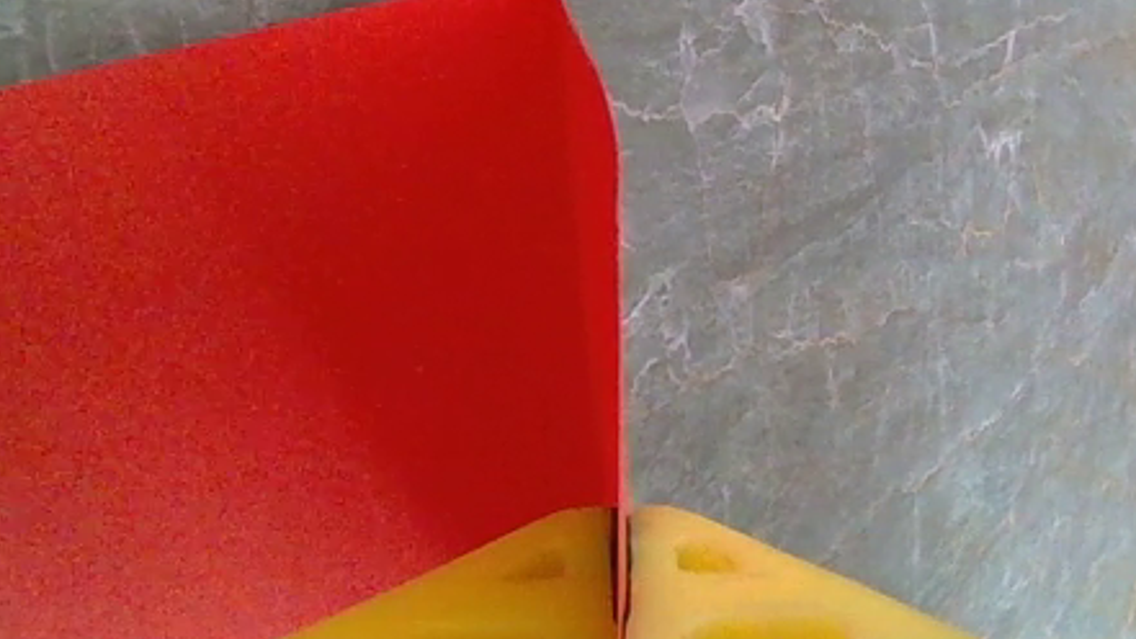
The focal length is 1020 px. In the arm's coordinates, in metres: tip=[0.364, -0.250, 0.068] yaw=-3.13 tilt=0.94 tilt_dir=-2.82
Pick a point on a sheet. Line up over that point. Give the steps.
Sheet: at (227, 387)
Spot straight below the gripper: (342, 433)
Error right in the image ≈ -0.013 m
Error up in the image ≈ 0.010 m
Image right, in the arm's axes = (cos(yaw), sin(yaw)) = (cos(-3.13), sin(-3.13)) = (-1.000, -0.012)
Image up, in the arm's axes = (-sin(yaw), cos(yaw)) = (0.012, -1.000)
Move = error right × image right + error up × image up = -0.013 × (-1.000, -0.012) + 0.010 × (0.012, -1.000) = (0.013, -0.010) m
New position = tip + move = (0.364, -0.250) + (0.013, -0.010) = (0.377, -0.260) m
Length of the move = √(0.013² + (-0.010)²) = 0.016 m
Lined up to begin with (within 0.02 m)? 0.016 < 0.02, so yes
